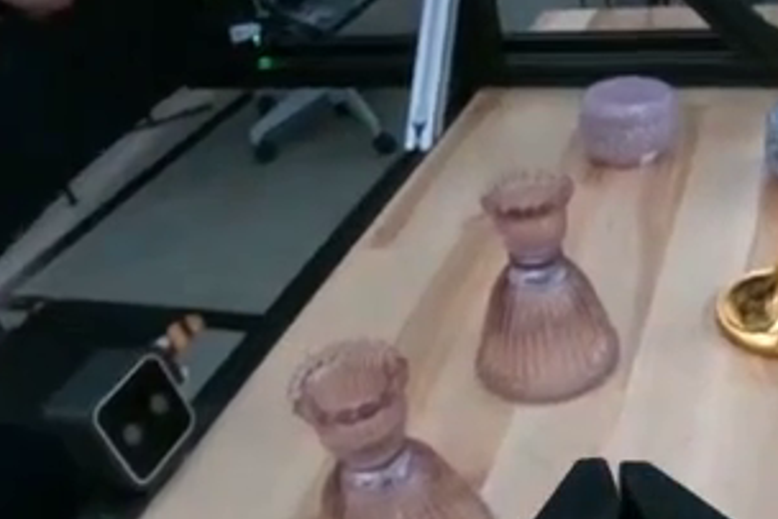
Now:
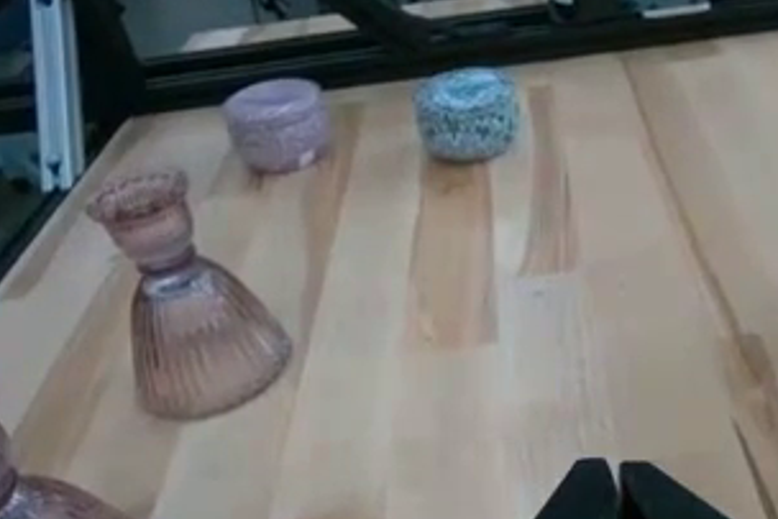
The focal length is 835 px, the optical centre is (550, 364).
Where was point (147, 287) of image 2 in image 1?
[512, 276]
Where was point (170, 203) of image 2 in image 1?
[555, 206]
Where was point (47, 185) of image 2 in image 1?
[408, 143]
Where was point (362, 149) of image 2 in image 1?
[700, 155]
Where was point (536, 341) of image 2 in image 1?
out of view
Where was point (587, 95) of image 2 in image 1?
out of view
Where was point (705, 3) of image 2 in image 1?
out of view
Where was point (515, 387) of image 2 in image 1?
out of view
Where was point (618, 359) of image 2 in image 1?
out of view
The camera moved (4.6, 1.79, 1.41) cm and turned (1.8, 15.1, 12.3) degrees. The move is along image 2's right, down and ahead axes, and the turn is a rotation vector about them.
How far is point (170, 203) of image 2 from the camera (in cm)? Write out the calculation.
Match in image 1: (555, 206)
Lens distortion: small
With the camera's turn undone = (555, 206) rotated by (-1.8, -15.1, -12.3) degrees = (300, 254)
Shift in x = 300 − 170 = 130 px
Pixels from centre = 300 − 550 = -250 px
Depth = (focal length × move right − pixels from centre × move ahead) ÷ shift = (835 × 4.6 − (-250) × 1.41) ÷ 130 = (3841 − (-352.5)) ÷ 130 = 4193.5 ÷ 130 = 32.3 cm
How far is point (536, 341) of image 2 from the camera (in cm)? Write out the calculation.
Match in image 1: out of view, so can't triangulate
Depth ≈ 36.4 cm
